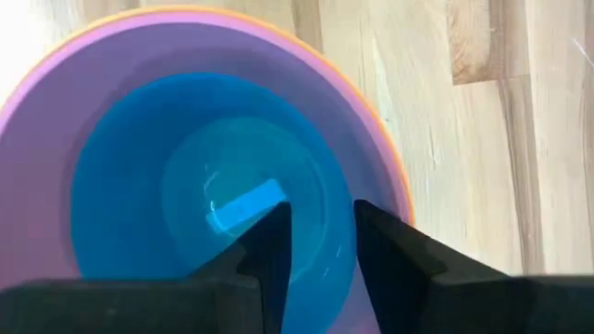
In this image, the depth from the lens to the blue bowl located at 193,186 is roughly 155 millimetres.
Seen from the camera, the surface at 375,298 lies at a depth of 86 millimetres.
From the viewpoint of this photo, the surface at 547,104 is 178 millimetres away.
